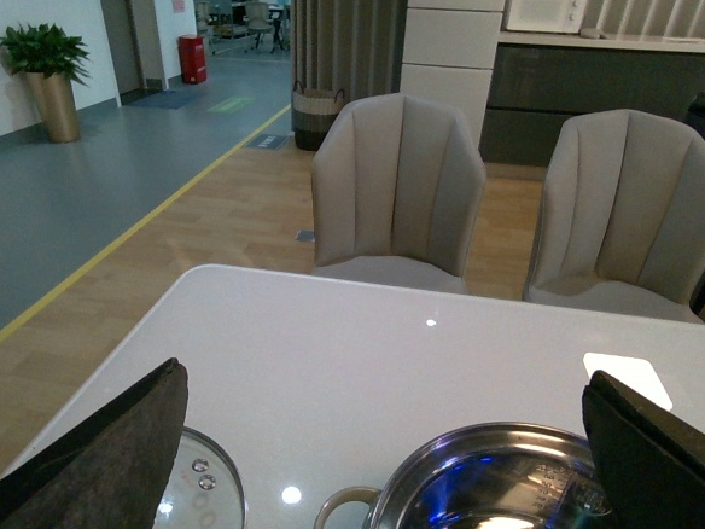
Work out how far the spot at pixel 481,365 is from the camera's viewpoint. Approximately 0.659 m
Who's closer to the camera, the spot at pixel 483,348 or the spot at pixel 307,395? The spot at pixel 307,395
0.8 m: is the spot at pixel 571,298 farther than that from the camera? Yes
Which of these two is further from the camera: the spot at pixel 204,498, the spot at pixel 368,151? The spot at pixel 368,151
